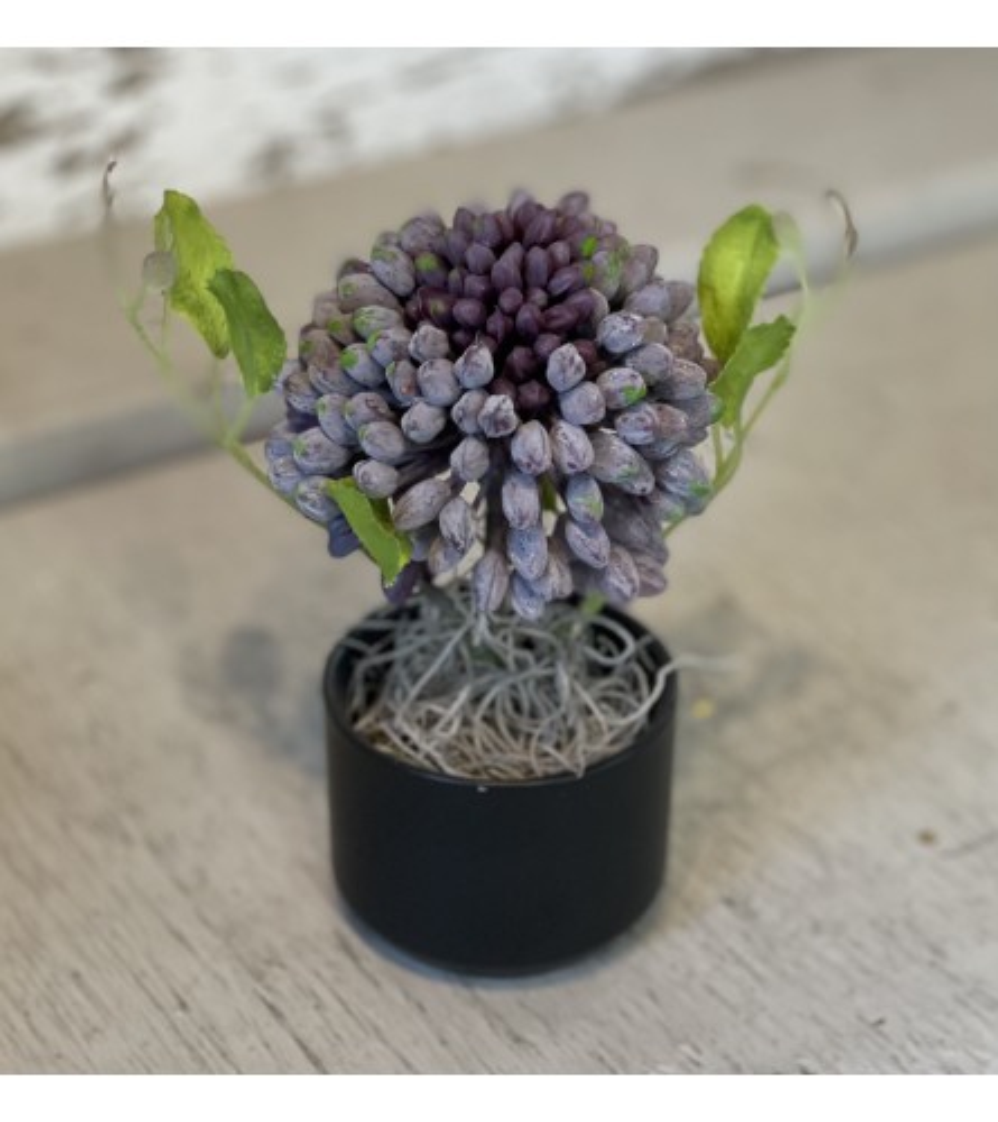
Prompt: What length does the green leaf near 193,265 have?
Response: 1.5 inches

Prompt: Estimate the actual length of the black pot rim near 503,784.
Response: 3.2 inches

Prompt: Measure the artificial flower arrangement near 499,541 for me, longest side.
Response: 6.6 inches

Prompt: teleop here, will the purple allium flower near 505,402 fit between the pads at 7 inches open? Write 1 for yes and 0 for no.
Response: 1

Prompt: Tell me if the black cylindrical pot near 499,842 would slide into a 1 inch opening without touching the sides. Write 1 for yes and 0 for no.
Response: 0

